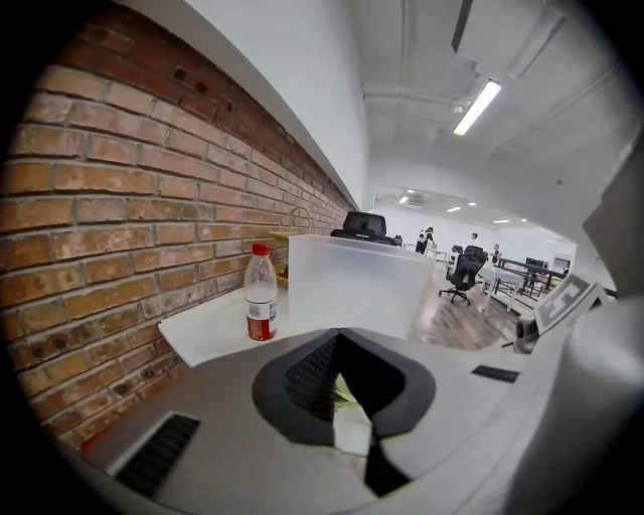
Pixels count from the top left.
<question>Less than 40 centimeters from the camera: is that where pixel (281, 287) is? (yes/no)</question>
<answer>No</answer>
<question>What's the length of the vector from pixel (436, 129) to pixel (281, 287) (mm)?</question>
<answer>3347</answer>
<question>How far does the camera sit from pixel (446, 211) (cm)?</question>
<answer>400.7</answer>
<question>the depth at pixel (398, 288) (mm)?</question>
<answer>313</answer>
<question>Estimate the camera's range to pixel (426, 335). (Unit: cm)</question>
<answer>140.4</answer>
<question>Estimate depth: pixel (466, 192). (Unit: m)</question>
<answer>2.381</answer>
